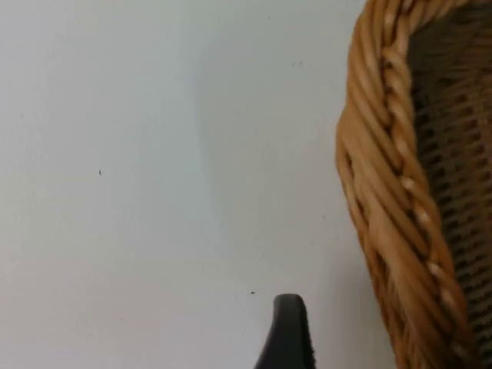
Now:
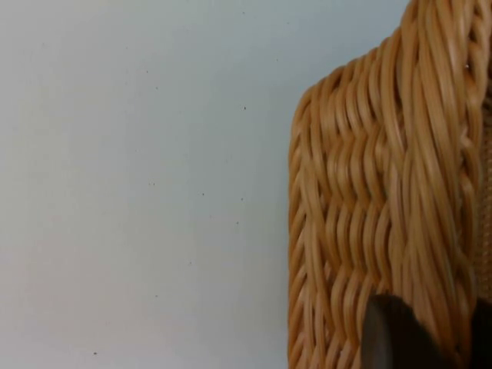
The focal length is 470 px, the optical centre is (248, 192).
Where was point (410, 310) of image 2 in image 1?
on the gripper
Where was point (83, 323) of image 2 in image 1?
[233, 257]
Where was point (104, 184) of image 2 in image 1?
[236, 67]
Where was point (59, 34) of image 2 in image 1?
out of view
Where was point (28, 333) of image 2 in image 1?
[165, 271]
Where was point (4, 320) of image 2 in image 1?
[133, 257]
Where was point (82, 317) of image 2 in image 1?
[231, 250]
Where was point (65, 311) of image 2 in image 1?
[208, 242]
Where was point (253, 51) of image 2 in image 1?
out of view
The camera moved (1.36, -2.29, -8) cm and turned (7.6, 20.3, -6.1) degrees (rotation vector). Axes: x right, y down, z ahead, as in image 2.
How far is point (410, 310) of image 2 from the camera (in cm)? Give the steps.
In image 1: it moves with the camera, so can't triangulate
Depth by eye ≈ 10.6 cm
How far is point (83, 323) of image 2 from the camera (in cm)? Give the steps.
In image 1: (233, 257)
Lens distortion: small
Corrected for the turn = (233, 257) rotated by (-7.6, -20.3, 6.1) degrees = (42, 319)
Parallax in x = 42 - 83 = -41 px
Pixels from centre = 42 - 248 = -206 px
Depth = (focal length · move right - pixels from centre · move ahead) / parallax = (470 · 1.36 - (-206) · (-8)) / (-41) = (639.2 - 1648) / (-41) = -1008.8 / (-41) = 24.6 cm
